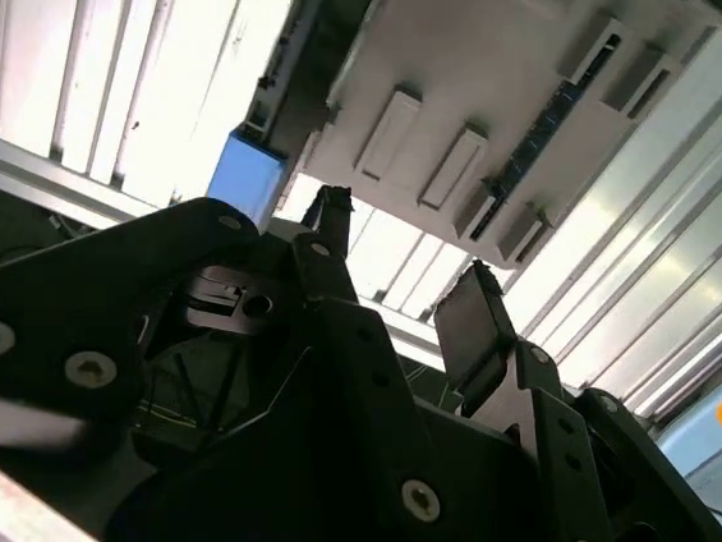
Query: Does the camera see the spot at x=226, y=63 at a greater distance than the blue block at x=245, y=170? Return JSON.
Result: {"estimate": true}
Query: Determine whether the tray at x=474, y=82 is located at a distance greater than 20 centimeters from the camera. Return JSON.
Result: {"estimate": true}
